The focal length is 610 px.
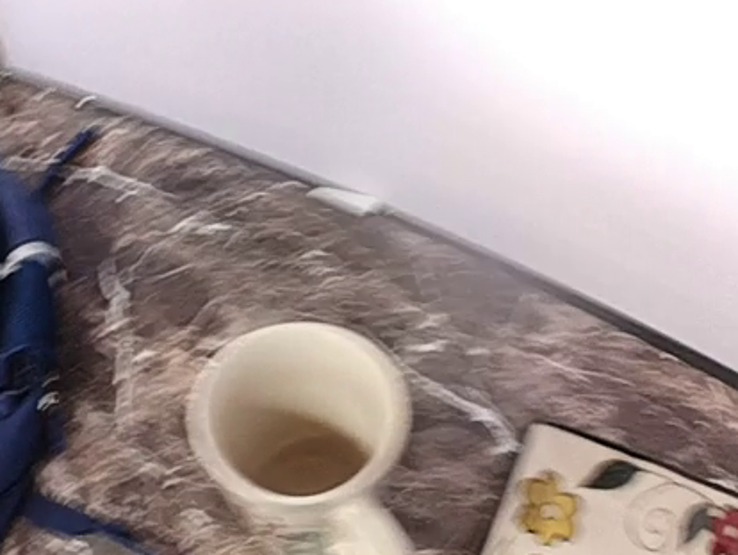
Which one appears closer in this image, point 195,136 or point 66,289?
point 66,289

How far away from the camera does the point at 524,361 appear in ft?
1.495

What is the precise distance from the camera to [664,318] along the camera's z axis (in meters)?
0.489

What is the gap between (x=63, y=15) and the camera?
624mm

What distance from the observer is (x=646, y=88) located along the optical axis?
0.379m

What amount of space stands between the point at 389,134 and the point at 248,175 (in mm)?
152

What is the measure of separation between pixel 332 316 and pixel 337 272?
4.8 cm

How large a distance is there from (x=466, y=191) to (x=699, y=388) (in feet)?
0.847

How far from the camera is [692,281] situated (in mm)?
454

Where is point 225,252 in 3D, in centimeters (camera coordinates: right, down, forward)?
(-12.3, -2.2, 51.5)

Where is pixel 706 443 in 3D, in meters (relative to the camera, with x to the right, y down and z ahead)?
(0.263, 0.122, 0.411)

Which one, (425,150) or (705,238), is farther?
(425,150)

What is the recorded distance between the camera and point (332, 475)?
315 mm

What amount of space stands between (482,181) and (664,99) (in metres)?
0.173

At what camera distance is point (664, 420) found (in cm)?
42.4

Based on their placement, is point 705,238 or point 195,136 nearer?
point 705,238

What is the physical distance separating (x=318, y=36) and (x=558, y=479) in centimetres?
39.2

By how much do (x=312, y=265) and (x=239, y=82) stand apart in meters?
0.206

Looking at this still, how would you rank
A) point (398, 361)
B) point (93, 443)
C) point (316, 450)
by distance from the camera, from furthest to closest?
point (398, 361), point (93, 443), point (316, 450)

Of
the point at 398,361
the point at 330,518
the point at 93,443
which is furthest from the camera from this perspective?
the point at 398,361

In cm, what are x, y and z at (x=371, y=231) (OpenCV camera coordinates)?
(0.2, -4.1, 54.2)

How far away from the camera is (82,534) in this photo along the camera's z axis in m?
0.342

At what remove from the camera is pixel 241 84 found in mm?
570
